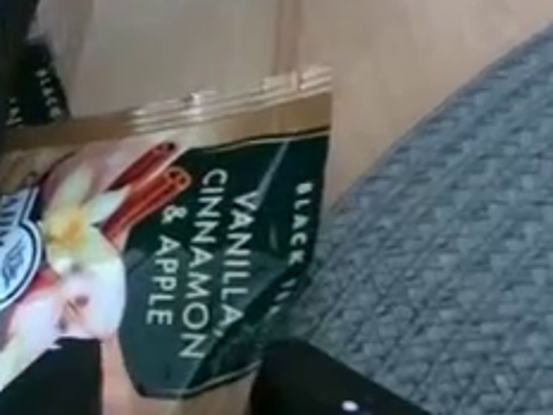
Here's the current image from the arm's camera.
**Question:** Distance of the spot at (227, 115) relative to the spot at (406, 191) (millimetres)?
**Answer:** 34

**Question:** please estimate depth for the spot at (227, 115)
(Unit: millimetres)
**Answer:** 143

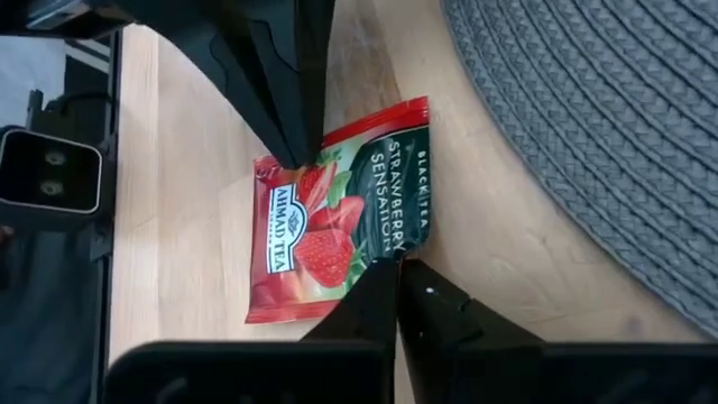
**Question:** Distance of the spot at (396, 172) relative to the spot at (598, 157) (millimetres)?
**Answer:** 54

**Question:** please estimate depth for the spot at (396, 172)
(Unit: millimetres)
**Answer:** 116

